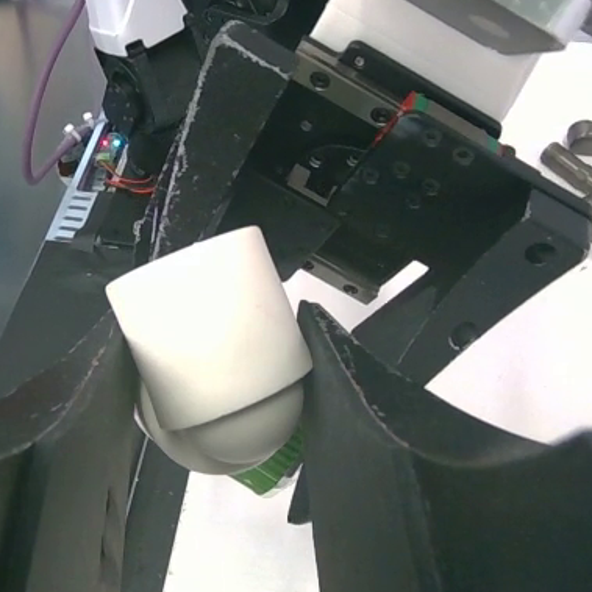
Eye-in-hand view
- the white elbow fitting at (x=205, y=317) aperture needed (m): 0.03
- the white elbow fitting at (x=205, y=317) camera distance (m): 0.11
